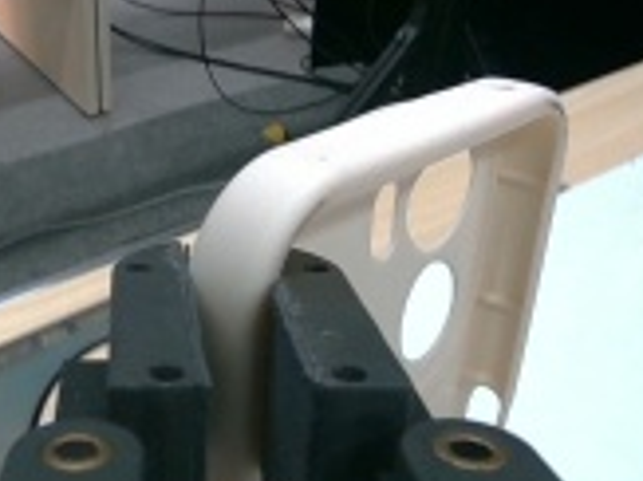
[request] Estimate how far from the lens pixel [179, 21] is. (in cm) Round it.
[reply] 225 centimeters.
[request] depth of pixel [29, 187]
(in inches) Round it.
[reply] 64 inches.
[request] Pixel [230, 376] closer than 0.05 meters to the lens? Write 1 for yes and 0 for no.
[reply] 0
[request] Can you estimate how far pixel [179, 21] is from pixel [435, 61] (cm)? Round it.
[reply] 89 centimeters.
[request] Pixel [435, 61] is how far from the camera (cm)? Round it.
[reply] 163 centimeters.
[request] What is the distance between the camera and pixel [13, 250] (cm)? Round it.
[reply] 147 centimeters.
